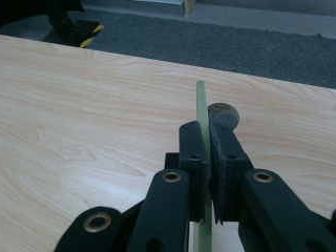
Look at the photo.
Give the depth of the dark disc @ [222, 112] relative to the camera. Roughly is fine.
32 centimeters
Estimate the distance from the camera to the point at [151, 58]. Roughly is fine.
128 centimeters
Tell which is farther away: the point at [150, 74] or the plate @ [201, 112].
The point at [150, 74]
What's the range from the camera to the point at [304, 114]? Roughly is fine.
28 centimeters
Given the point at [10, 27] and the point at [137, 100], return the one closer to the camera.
The point at [137, 100]
